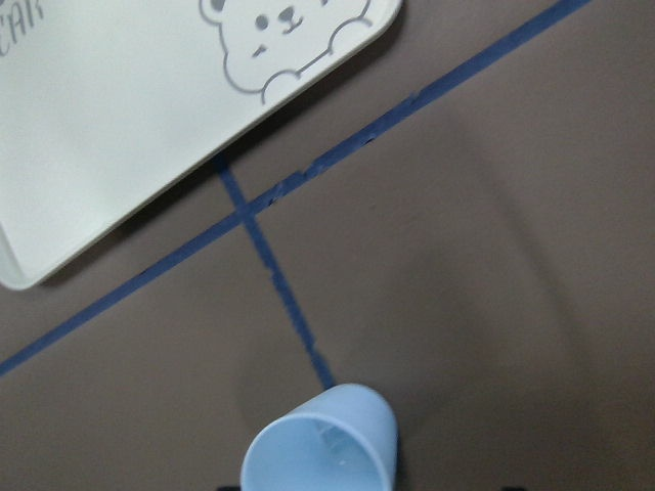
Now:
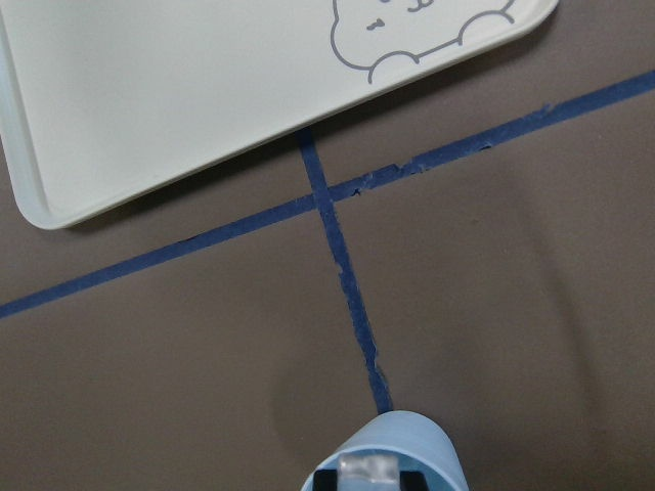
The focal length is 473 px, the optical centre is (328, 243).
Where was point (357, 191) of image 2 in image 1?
[272, 201]
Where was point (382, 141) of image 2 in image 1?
[283, 153]
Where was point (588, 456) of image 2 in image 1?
[509, 392]
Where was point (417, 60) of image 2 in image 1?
[298, 76]
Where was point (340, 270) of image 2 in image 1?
[271, 273]
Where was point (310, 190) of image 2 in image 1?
[233, 208]
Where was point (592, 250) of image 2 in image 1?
[475, 210]
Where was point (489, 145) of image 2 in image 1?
[372, 138]
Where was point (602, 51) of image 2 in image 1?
[449, 35]
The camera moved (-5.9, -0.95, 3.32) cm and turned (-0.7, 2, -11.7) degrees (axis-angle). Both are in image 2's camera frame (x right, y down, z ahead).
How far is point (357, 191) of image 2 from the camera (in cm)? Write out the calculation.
Same point in image 1: (272, 201)
Lens distortion: small
Without the rotation = (272, 201) rotated by (0.7, -2, 11.7) degrees = (266, 183)
Disparity in x = 266 - 357 = -91 px
Pixels from centre = 266 - 328 = -62 px
Depth = (focal length * move right - pixels from centre * move ahead) / disparity = (473 * (-5.9) - (-62) * 3.32) / (-91) = (-2790.7 - (-205.84)) / (-91) = -2584.86 / (-91) = 28.4 cm
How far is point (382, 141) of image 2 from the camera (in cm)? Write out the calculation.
Same point in image 1: (283, 153)
Lens distortion: small
Without the rotation = (283, 153) rotated by (0.7, -2, 11.7) degrees = (286, 138)
Disparity in x = 286 - 382 = -96 px
Pixels from centre = 286 - 328 = -42 px
Depth = (focal length * move right - pixels from centre * move ahead) / disparity = (473 * (-5.9) - (-42) * 3.32) / (-96) = (-2790.7 - (-139.44)) / (-96) = -2651.26 / (-96) = 27.6 cm
